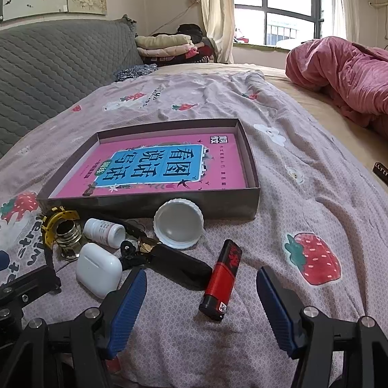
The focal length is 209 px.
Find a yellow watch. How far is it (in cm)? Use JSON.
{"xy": [52, 223], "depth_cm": 21.0}
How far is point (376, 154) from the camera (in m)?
0.372
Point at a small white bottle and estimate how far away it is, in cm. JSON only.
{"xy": [103, 232], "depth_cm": 20.9}
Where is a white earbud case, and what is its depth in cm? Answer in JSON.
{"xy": [98, 271], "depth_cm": 17.0}
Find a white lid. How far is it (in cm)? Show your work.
Pixel: (178, 225)
Edges: (153, 223), (203, 224)
Span in pixels = √((203 - 153)² + (224 - 223)²) = 50 px
Real span ≈ 5.2 cm
Depth = focal length × real span / span in pixels = 209 × 5.2 / 50 = 21.7 cm
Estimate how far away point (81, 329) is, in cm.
6.2
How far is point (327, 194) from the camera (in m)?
0.257
